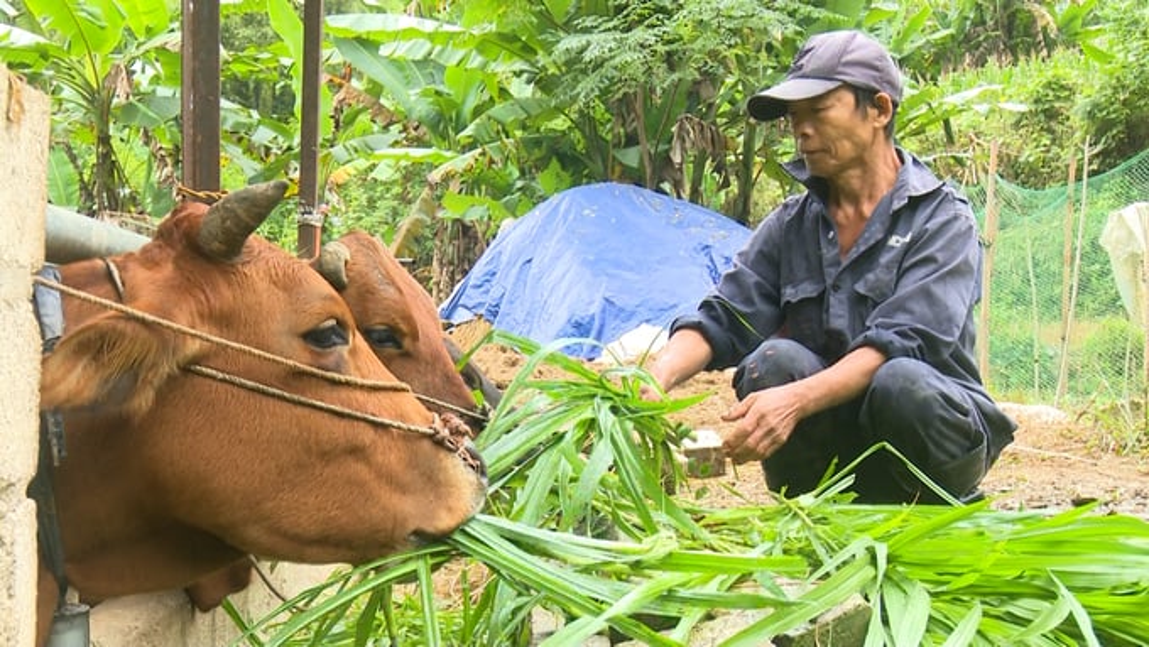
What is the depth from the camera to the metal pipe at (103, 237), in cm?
261.5
